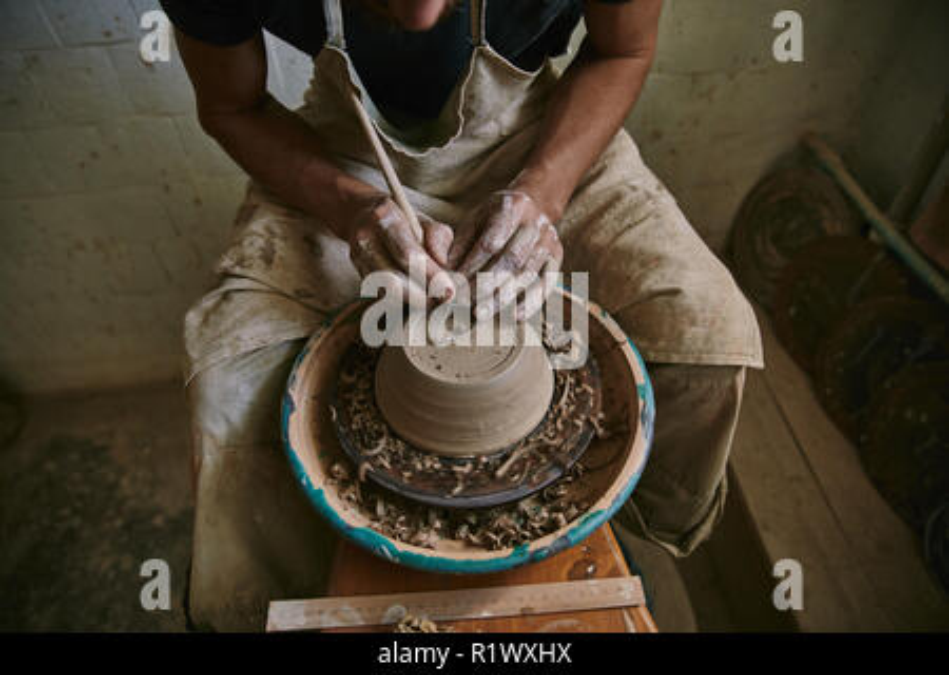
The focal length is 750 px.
Is the surface at (47, 70) or is the pottery wheel at (462, 471) the farther one from the camera?
The surface at (47, 70), it's more distant.

Give me the range from the camera to the surface at (517, 515). In meters, please.
That's 0.827 metres.

Camera distance of the surface at (650, 226) in meters?
About 1.009 metres from the camera.

Give the depth of the surface at (631, 342) relative to the camera. In meters, please.
It's roughly 0.933 metres from the lens.

The pottery wheel at (462, 471) is how far from the surface at (517, 515) in meters?
Looks like 0.077 metres.

The surface at (631, 342) is how far from the surface at (47, 70) in meters?
I'd say 1.062 metres.

